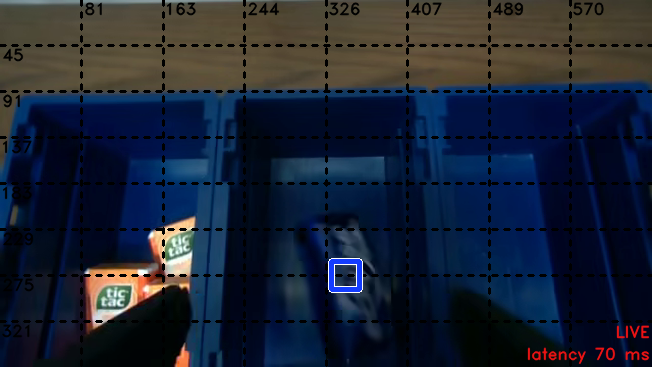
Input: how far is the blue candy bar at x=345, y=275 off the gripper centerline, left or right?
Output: right 10 millimetres
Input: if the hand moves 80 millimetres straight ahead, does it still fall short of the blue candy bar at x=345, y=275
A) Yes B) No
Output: B)
